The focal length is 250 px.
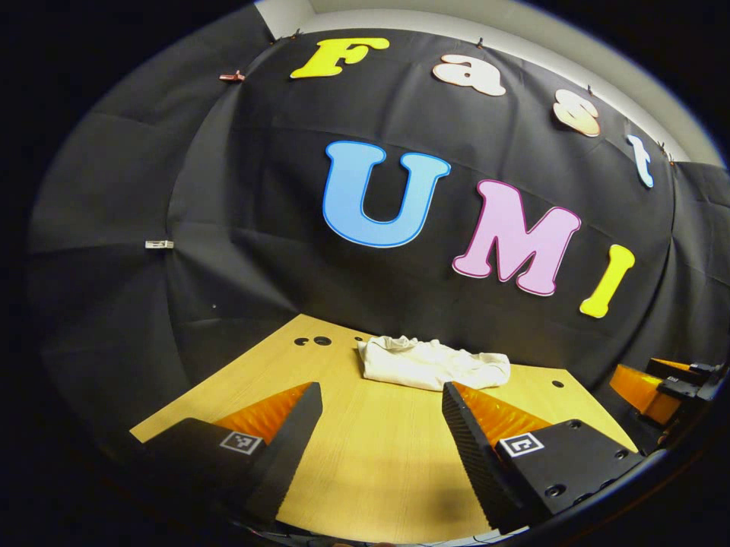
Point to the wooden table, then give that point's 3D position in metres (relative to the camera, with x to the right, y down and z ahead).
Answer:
[371, 455], at (0.002, 0.354, 0.307)

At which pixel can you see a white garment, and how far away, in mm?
[432, 363], 644 mm

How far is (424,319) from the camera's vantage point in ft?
2.388

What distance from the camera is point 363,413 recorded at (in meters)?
0.421

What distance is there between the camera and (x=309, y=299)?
79.4cm

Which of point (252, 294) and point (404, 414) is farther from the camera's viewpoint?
point (252, 294)

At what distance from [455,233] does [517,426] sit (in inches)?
23.55

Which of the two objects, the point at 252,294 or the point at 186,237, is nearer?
the point at 186,237

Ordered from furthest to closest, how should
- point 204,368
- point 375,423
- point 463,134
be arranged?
point 204,368
point 463,134
point 375,423

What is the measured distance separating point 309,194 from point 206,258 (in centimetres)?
39.7

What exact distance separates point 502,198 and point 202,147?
91.3cm

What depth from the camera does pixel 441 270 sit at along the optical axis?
65.4cm

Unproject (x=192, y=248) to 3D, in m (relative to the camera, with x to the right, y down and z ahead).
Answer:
(-0.543, -0.094, 0.620)

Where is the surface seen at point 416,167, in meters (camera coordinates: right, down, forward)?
(0.128, -0.314, 0.568)

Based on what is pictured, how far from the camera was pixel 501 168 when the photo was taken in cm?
51.7

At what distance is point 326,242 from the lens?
69.3 cm

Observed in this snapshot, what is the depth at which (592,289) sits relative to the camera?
1.764 feet

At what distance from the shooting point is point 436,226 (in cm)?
61.5

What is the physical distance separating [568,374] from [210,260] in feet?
4.609
